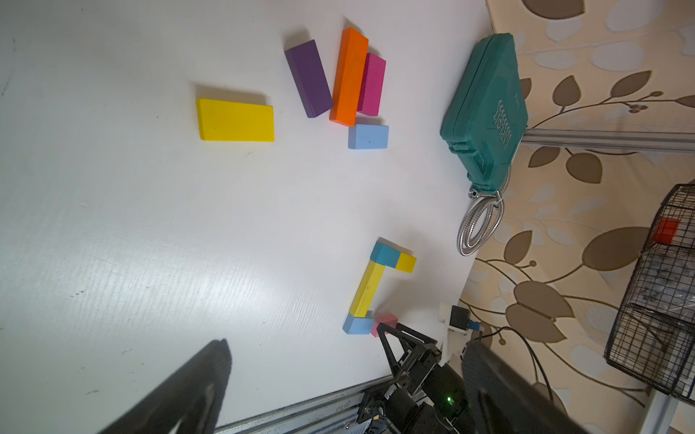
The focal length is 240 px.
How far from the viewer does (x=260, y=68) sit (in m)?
0.219

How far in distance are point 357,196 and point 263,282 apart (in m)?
0.160

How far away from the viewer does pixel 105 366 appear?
0.203 meters

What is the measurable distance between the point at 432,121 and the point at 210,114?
1.112 ft

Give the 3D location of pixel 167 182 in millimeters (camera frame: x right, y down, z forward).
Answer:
(-146, -26, 197)

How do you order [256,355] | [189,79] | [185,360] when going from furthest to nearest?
[256,355], [185,360], [189,79]

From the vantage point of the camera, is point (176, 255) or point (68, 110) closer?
point (68, 110)

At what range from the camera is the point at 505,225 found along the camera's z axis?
2.486 ft

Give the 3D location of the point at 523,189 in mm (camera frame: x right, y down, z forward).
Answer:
(547, -77, 749)

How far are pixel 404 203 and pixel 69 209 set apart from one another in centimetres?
38.3

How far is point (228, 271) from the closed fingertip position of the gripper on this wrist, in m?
0.196

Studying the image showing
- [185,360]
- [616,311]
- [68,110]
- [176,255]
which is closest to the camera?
[68,110]

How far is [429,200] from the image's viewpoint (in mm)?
464

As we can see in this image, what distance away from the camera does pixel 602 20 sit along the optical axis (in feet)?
1.336

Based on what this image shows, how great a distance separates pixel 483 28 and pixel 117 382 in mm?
676

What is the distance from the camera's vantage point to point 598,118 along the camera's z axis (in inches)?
23.50

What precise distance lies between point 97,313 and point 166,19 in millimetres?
215

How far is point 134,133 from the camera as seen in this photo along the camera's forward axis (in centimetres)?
17.7

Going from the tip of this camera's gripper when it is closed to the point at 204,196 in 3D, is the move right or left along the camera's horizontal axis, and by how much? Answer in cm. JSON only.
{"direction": "left", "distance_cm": 12.8}

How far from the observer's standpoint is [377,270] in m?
0.394

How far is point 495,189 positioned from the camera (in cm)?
53.5

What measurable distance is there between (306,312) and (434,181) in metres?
0.315

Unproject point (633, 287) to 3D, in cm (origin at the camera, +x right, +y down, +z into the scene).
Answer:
(56.4, 13.2, 47.6)

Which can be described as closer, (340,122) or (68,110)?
(68,110)

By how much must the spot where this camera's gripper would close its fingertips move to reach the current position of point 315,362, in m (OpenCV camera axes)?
(-0.049, 0.162, 0.279)

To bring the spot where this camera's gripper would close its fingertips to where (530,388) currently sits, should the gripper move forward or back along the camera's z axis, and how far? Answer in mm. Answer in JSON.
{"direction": "back", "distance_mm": 26}

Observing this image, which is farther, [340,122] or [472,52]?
[472,52]
